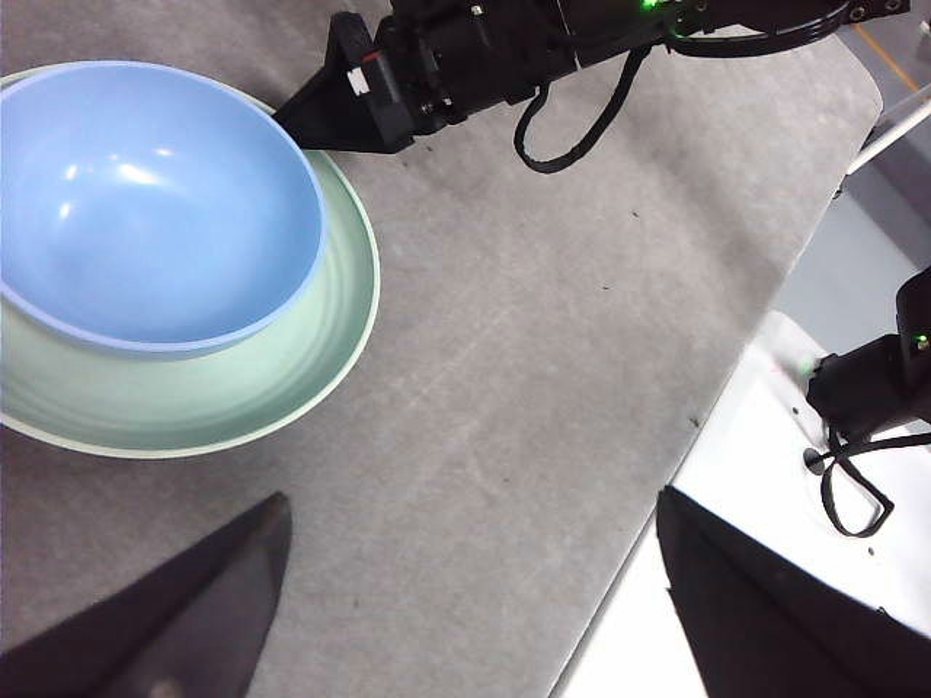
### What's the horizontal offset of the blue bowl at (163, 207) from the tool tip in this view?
14.9 cm to the left.

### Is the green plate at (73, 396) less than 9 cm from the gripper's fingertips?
Nope.

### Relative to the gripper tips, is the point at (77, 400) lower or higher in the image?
Higher.

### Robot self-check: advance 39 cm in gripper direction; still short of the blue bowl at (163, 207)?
Nope.

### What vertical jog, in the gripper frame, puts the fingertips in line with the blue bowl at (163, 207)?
2.4 cm up.

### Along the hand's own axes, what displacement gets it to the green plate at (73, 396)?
16.0 cm to the left / 3.8 cm down / 13.3 cm forward.

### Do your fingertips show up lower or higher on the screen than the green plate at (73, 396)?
Lower.

